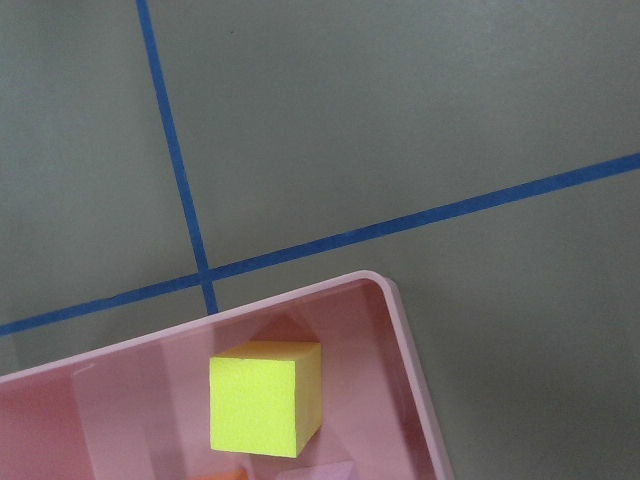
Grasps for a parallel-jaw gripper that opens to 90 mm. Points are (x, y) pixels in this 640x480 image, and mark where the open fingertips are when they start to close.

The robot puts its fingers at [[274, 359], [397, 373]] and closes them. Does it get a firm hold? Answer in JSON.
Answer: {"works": false, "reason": "finger_hits_object"}

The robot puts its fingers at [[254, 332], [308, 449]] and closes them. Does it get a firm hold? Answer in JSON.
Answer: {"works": true}

